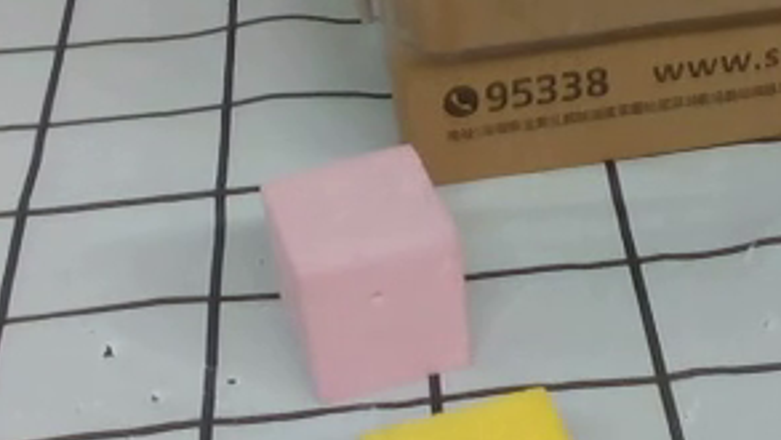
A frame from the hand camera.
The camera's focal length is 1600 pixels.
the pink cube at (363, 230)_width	0.037 meters.
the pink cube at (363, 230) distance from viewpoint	0.327 meters.
